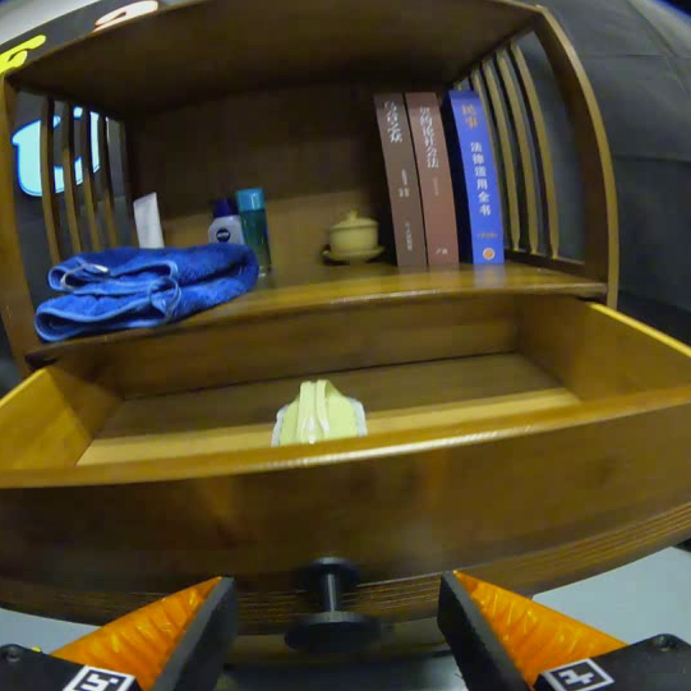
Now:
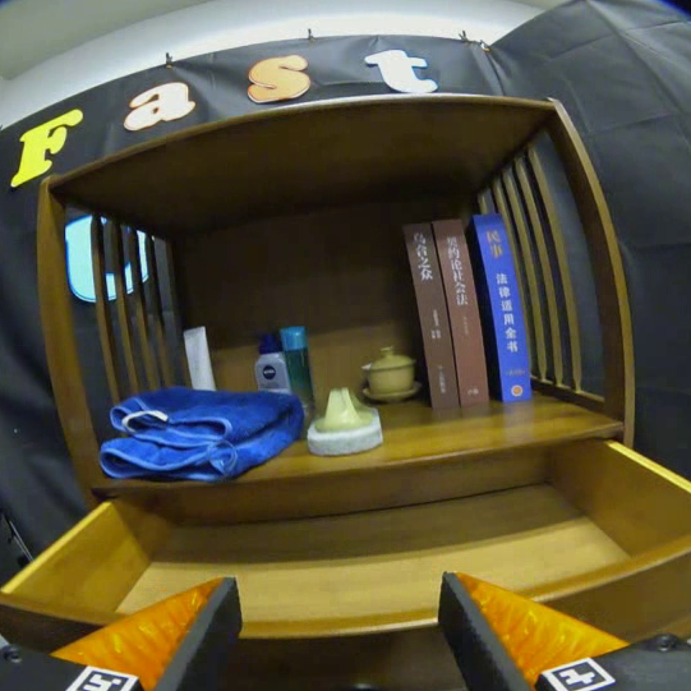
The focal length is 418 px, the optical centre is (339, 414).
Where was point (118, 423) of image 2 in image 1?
[55, 283]
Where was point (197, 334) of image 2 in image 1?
[147, 201]
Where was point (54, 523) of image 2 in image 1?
hidden
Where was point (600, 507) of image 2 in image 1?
[579, 374]
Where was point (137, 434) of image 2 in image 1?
[74, 290]
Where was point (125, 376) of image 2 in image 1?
[70, 252]
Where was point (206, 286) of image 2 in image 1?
[158, 160]
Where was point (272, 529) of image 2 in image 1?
[223, 394]
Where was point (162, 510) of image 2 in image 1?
[104, 381]
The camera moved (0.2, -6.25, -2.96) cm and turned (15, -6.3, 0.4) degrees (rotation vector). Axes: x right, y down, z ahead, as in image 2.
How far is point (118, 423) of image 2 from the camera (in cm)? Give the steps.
Same point in image 1: (55, 283)
Lens distortion: too large to triangulate
Depth by eye ≈ 40.6 cm
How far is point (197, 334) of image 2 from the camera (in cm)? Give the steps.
Same point in image 1: (147, 201)
Lens distortion: too large to triangulate
Depth by eye ≈ 59.0 cm
